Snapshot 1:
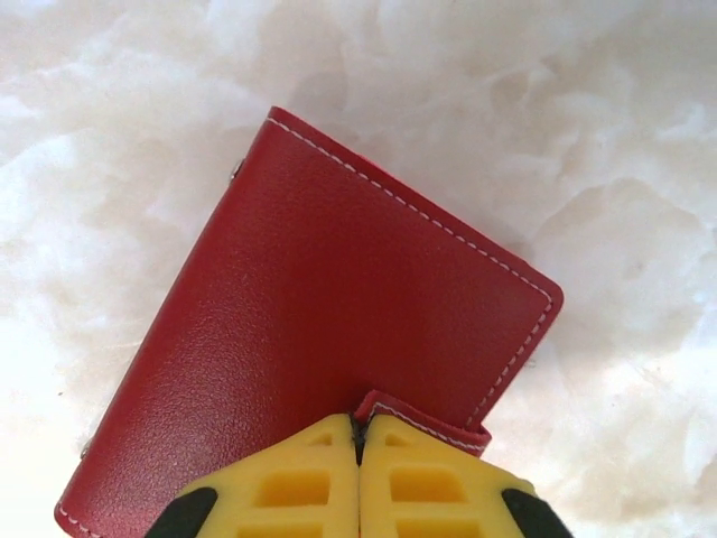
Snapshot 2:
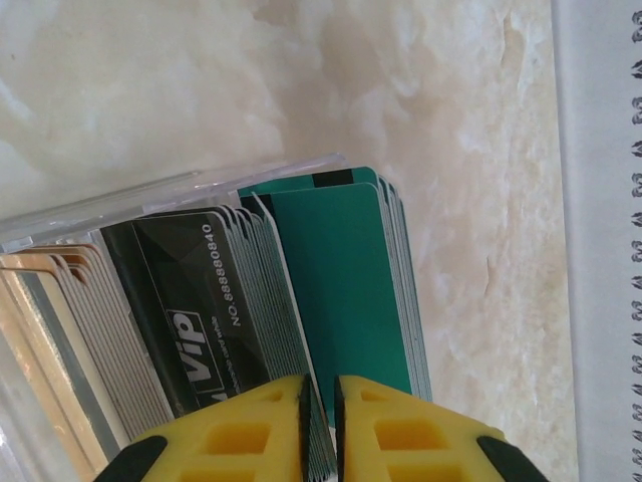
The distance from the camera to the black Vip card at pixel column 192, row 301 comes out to 11 centimeters.
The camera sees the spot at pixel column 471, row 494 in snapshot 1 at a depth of 6 centimeters.
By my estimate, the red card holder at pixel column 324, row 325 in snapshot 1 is 9 centimeters from the camera.
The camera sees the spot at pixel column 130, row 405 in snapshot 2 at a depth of 9 centimeters.
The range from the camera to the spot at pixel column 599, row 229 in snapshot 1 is 11 centimeters.
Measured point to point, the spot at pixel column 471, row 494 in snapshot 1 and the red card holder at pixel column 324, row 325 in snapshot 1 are 4 centimeters apart.
